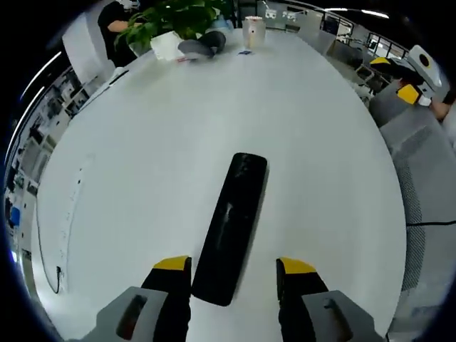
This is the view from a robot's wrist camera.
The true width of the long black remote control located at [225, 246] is 4cm.
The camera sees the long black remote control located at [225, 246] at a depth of 12cm.
